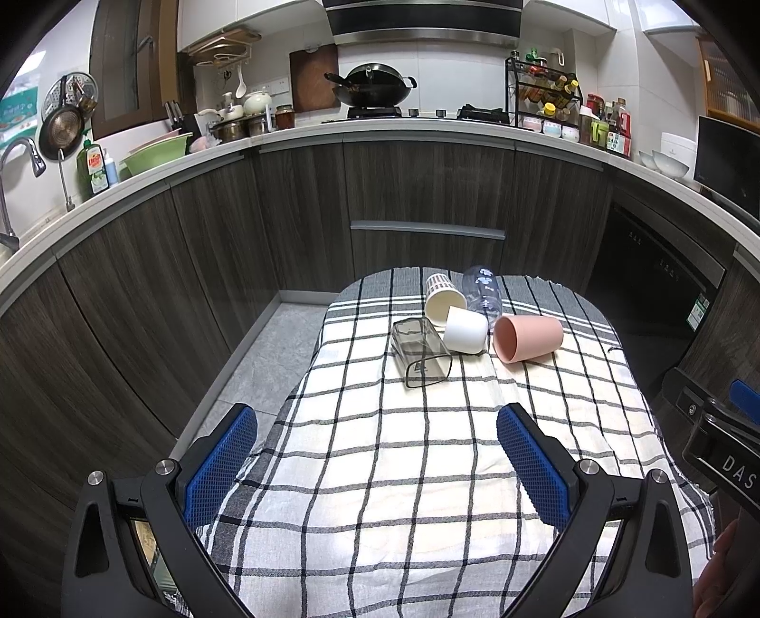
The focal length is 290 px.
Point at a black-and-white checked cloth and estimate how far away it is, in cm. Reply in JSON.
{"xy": [381, 498], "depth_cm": 28.3}
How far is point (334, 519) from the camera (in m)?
0.261
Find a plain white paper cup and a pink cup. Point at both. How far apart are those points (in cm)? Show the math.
Plain white paper cup: pixel (465, 333), depth ≈ 42.3 cm
Pink cup: pixel (521, 337), depth ≈ 39.0 cm
Gap in the image plane ≈ 7.8 cm
Depth gap = 42.3 − 39.0 = 3.3 cm
Distance = √(gap in the image plane² + depth gap²) = √(7.8² + 3.3²) = 8.5 cm
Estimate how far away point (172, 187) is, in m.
0.615
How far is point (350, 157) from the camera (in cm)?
91.6
